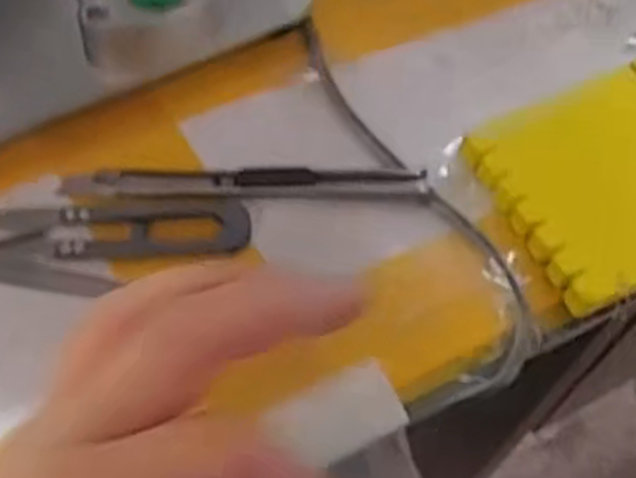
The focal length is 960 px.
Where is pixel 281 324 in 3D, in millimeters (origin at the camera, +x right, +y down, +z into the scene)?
(-8, 19, 210)

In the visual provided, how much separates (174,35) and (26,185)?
0.079 meters

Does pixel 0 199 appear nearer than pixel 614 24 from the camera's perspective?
Yes

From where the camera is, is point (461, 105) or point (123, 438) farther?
point (461, 105)

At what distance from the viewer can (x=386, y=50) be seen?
0.395m

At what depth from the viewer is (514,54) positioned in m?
0.400

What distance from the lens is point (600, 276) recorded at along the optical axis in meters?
0.334

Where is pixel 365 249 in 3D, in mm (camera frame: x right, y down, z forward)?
(17, 4, 347)

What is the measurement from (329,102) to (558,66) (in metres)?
0.098

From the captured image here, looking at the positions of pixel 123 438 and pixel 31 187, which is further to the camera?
pixel 31 187

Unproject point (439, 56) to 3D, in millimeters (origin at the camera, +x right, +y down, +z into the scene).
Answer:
(50, -75, 396)

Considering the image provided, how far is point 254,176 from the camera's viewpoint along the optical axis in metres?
0.350

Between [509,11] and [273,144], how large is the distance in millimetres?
126

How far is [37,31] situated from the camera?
36.9 cm

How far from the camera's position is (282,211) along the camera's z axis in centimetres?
35.2

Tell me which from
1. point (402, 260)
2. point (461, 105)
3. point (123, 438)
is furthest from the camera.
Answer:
point (461, 105)

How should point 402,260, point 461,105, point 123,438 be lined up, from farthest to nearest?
point 461,105
point 402,260
point 123,438

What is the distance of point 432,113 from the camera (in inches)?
14.90

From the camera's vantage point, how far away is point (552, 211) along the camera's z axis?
350mm

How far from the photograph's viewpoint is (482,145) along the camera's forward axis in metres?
0.362

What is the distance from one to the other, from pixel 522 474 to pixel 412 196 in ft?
2.455

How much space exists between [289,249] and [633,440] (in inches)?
32.28

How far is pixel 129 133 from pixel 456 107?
0.128 meters
